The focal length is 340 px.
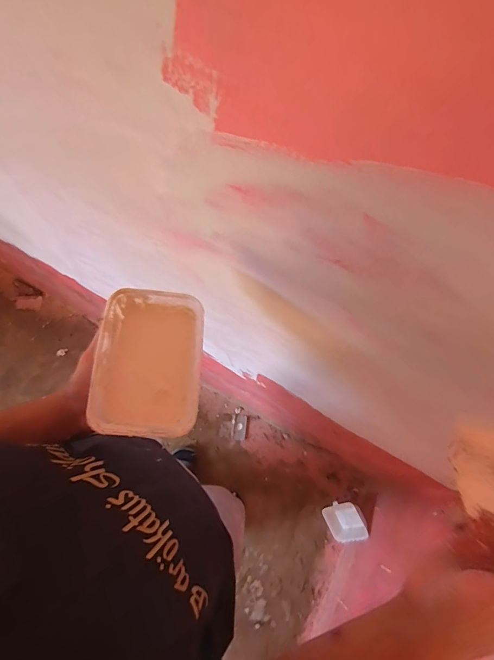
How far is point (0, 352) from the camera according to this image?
1596 mm

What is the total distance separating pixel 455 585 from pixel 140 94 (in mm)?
504

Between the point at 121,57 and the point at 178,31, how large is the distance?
0.344 feet

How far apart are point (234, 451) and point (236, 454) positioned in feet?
0.056

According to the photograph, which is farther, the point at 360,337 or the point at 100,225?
the point at 100,225

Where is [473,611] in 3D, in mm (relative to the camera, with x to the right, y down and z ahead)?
(164, 203, 246)

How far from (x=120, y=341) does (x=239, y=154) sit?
273 millimetres

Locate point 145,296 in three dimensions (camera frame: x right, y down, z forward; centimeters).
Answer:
(-12.9, -4.3, 43.0)

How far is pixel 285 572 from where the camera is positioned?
1.387 metres

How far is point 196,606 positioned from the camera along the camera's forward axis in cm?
28.8

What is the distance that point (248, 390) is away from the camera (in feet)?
4.141

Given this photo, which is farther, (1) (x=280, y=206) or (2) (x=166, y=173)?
(2) (x=166, y=173)

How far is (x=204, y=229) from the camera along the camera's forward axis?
44.0cm

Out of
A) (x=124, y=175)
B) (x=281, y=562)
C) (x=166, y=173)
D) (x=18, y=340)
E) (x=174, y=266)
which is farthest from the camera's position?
(x=18, y=340)

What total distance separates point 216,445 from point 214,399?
0.200 meters

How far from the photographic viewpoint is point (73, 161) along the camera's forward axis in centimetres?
43.9

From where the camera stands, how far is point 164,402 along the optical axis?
426mm

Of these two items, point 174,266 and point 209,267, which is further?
point 174,266

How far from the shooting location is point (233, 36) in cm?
22.1

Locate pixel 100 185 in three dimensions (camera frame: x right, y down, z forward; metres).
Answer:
(-0.204, -0.201, 0.473)

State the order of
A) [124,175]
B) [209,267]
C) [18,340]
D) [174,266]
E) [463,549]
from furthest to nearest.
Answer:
[18,340], [174,266], [209,267], [124,175], [463,549]

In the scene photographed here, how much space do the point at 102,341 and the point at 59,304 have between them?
1.465 m

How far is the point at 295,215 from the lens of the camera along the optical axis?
329 millimetres
